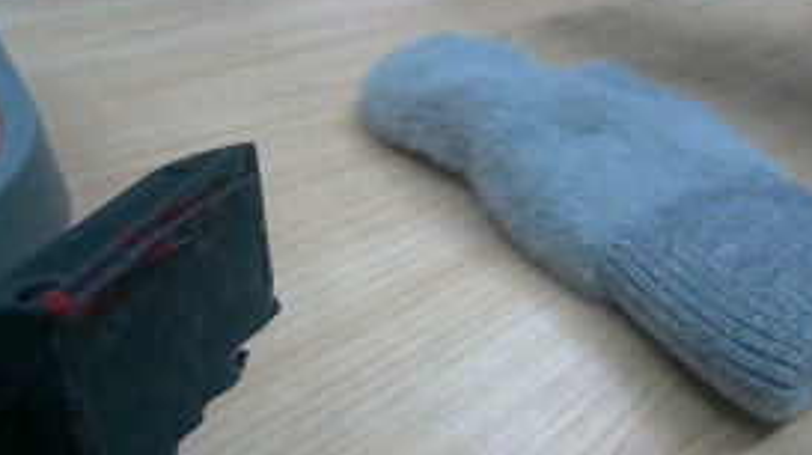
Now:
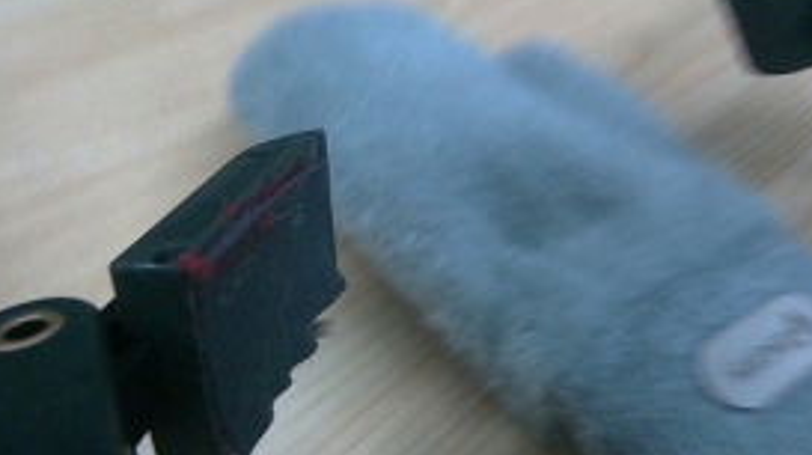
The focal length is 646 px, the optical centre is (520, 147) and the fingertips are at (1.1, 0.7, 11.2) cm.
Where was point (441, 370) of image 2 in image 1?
[511, 250]
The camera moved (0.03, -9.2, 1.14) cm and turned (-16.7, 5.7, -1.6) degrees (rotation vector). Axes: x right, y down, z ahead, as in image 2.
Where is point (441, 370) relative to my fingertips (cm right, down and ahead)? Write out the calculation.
In image 1: (511, 250)
Lens distortion: small
With the camera's turn undone = (511, 250) rotated by (16.7, -5.7, 1.6) degrees = (446, 59)
Disparity in y = 59 − 370 = -311 px
Pixels from centre = 59 − 147 = -88 px
Depth = (focal length × move down − pixels from centre × move ahead) ÷ disparity = (646 × (-9.2) − (-88) × 1.14) ÷ (-311) = (-5943.2 − (-100.32)) ÷ (-311) = -5842.88 ÷ (-311) = 18.8 cm
Right of the camera = (x − centre x) × depth ÷ focal length = (441 − 520) × 18.8 ÷ 646 = -2.3 cm
Down from the camera = (y − centre y) × depth ÷ focal length = (370 − 147) × 18.8 ÷ 646 = 6.5 cm
Offset = (right, down, depth) − fingertips = (-2.3, 6.5, 18.8) − (1.1, 0.7, 11.2) = (-3.4, 5.8, 7.6) cm
Is that point where the fingertips would close? no
